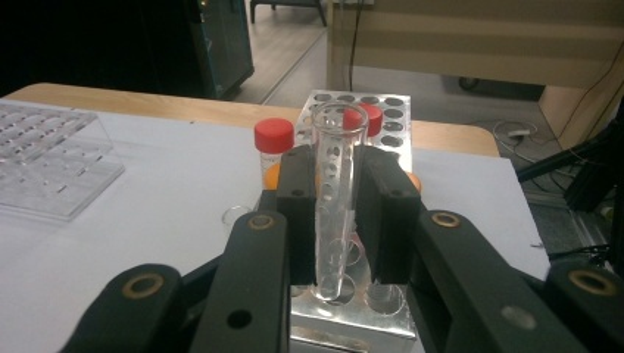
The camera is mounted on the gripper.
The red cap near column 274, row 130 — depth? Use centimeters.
16.6 cm

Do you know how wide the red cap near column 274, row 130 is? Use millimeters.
20 mm

